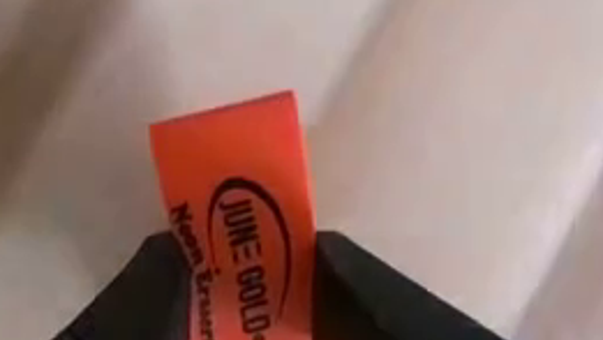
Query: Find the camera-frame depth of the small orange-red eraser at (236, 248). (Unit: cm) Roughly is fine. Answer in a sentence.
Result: The small orange-red eraser at (236, 248) sits 10 cm from the camera.
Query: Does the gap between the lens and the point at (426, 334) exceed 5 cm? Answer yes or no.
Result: yes
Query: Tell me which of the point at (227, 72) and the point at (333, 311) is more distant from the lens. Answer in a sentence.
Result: Looking at the point at (227, 72) and the point at (333, 311), the one further back is the point at (227, 72).
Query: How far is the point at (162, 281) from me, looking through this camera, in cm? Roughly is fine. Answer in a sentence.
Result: The point at (162, 281) appears at a camera distance of 9 cm.
